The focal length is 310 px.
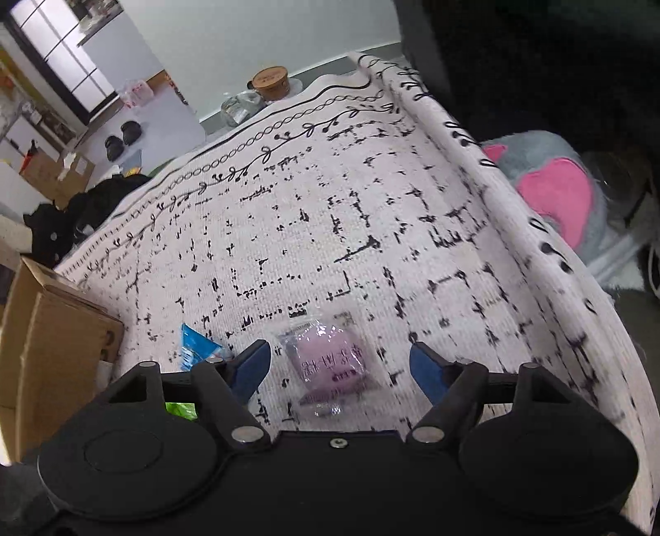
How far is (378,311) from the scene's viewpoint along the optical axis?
17.8cm

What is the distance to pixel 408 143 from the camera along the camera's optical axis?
21.6cm

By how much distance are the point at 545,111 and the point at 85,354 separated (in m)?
0.375

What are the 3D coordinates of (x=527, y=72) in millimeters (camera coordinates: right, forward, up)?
(112, 130, 119)

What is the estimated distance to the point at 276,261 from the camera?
0.684 ft

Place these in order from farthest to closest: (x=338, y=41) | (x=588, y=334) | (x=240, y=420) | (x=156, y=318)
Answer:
(x=338, y=41)
(x=156, y=318)
(x=588, y=334)
(x=240, y=420)

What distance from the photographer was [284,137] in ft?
0.847

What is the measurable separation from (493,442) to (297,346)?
121 millimetres

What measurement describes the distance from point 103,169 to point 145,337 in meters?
1.826

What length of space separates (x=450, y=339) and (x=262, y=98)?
1.114 meters

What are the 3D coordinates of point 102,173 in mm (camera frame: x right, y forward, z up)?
(-1388, 1345, 573)

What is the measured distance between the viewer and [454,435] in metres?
0.056

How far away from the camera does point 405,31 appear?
0.496ft

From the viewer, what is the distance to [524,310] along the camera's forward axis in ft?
0.477

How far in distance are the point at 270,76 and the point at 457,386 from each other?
45.79 inches

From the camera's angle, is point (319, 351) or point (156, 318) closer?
point (319, 351)

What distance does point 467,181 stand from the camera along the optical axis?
0.160 m

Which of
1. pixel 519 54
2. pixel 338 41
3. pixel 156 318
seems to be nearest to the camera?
pixel 519 54

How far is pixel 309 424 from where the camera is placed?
0.528ft

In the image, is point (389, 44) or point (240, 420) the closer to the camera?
point (240, 420)

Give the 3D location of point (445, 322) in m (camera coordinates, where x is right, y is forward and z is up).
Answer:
(0.058, 0.161, -0.028)

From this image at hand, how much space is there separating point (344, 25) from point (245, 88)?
0.474 metres

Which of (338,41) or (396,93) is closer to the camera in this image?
(396,93)
